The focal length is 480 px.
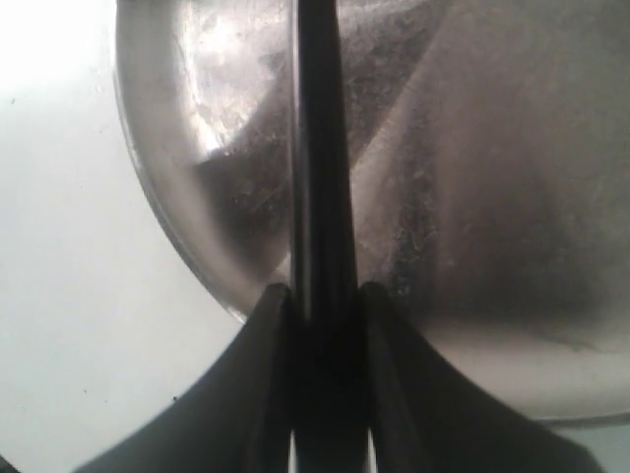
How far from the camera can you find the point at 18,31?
242 millimetres

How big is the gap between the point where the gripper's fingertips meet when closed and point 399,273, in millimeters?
44

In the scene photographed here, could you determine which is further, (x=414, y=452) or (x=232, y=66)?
(x=232, y=66)

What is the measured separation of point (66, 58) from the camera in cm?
22.7

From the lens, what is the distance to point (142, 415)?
0.19m

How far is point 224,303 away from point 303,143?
3.08 inches

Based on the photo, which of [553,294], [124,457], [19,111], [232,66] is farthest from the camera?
[19,111]

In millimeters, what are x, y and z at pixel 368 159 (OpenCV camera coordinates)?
(18, -18, 160)

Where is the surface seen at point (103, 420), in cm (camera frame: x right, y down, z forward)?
(-8.6, 8.4, 20.0)

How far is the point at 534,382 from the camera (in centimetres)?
13.3

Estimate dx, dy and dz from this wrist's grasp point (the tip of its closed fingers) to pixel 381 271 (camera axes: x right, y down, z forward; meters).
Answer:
(0.020, -0.015, 0.034)

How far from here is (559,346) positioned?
13.3 centimetres

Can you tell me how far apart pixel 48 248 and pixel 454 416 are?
20.6cm

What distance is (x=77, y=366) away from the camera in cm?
20.8

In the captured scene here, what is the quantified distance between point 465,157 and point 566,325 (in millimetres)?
55

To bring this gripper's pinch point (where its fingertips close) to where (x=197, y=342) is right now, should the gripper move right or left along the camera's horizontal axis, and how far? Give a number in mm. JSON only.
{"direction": "left", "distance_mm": 46}

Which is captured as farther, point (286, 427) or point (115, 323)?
point (115, 323)

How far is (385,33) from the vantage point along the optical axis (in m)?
0.16

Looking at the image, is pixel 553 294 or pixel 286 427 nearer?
pixel 286 427

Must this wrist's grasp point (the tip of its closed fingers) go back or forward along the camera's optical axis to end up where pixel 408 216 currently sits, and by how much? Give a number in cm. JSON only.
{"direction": "forward", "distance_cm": 3.4}

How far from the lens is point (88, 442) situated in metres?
0.20

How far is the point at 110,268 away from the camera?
0.21 meters

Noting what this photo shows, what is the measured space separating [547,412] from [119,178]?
17.8cm

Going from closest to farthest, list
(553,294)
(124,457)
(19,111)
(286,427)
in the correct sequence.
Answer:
1. (124,457)
2. (286,427)
3. (553,294)
4. (19,111)

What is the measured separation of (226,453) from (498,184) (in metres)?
0.11

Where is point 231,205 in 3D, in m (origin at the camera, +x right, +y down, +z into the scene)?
(-0.029, -0.003, 0.174)

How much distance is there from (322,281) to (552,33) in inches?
4.05
